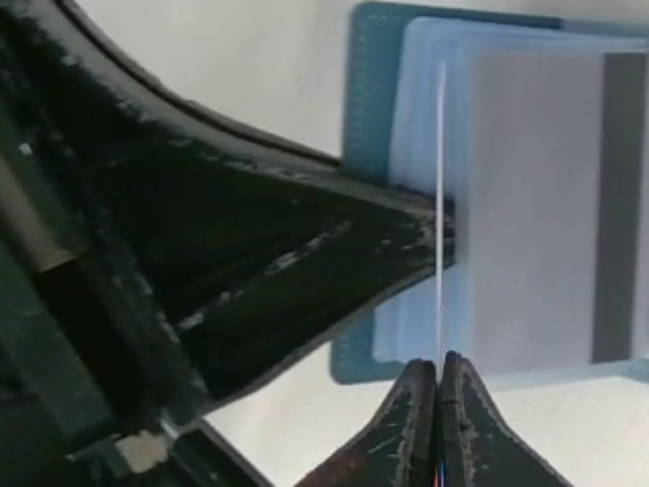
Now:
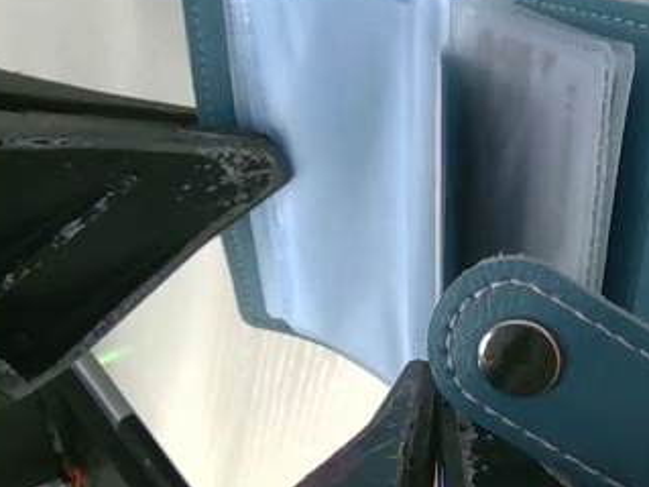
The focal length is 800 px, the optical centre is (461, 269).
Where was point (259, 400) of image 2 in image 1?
hidden
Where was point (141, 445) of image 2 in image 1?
[209, 466]
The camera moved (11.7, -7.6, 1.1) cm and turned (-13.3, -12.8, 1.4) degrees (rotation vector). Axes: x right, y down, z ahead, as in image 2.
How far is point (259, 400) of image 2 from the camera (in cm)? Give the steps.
Match in image 1: hidden, so can't triangulate
Depth ≈ 26.9 cm
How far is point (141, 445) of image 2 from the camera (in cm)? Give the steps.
Match in image 1: (209, 466)
Lens distortion: small
With the camera's turn undone = (209, 466) rotated by (13.3, 12.8, -1.4) degrees = (403, 275)
Shift in x = 403 - 141 = 262 px
Pixels from centre = 403 - 461 = -58 px
Depth = (focal length × move right - pixels from centre × move ahead) / shift = (800 × 11.7 - (-58) × 1.1) / 262 = (9360 - (-63.8)) / 262 = 9423.8 / 262 = 36.0 cm
